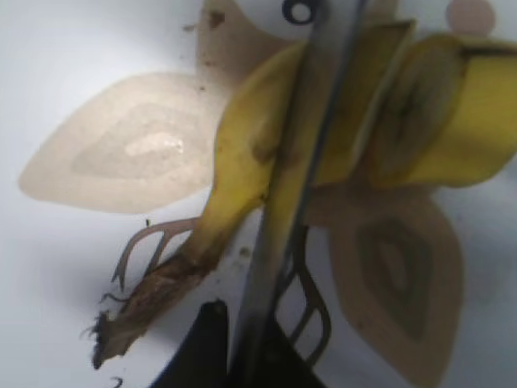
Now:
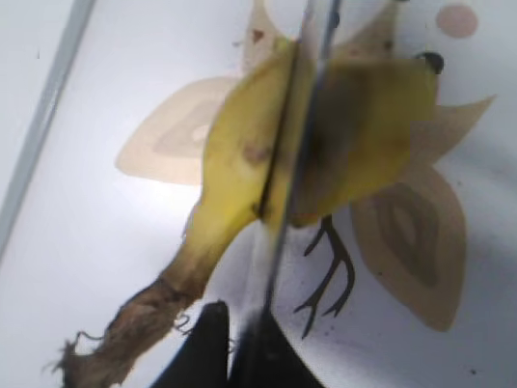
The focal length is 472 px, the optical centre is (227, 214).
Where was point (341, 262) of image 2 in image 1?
[315, 310]
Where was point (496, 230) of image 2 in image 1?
[496, 274]
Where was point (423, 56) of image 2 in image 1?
hidden
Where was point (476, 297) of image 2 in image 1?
[469, 349]
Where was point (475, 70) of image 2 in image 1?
hidden
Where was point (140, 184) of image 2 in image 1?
[55, 212]
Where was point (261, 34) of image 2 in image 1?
[221, 18]
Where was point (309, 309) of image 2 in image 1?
hidden
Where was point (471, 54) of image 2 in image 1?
hidden
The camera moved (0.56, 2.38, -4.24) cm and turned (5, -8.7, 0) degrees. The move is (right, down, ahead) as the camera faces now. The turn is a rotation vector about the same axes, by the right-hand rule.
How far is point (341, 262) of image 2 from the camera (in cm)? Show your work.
Match in image 1: (315, 310)
Lens distortion: small
With the camera's turn undone = (315, 310) rotated by (-5, 8.7, 0) degrees = (395, 359)
Disparity in y = 359 - 262 = 97 px
Pixels from centre = 359 - 214 = 145 px
Depth = (focal length * move down - pixels from centre * move ahead) / disparity = (472 * 2.38 - 145 * (-4.24)) / 97 = (1123.36 - (-614.8)) / 97 = 1738.16 / 97 = 17.9 cm
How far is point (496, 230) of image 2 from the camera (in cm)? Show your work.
Match in image 1: (496, 274)
Lens distortion: small
With the camera's turn undone = (496, 274) rotated by (-5, 8.7, 0) degrees = (606, 326)
Disparity in x = 606 - 496 = 110 px
Pixels from centre = 606 - 227 = 379 px
Depth = (focal length * move right - pixels from centre * move ahead) / disparity = (472 * 0.56 - 379 * (-4.24)) / 110 = (264.32 - (-1606.96)) / 110 = 1871.28 / 110 = 17.0 cm
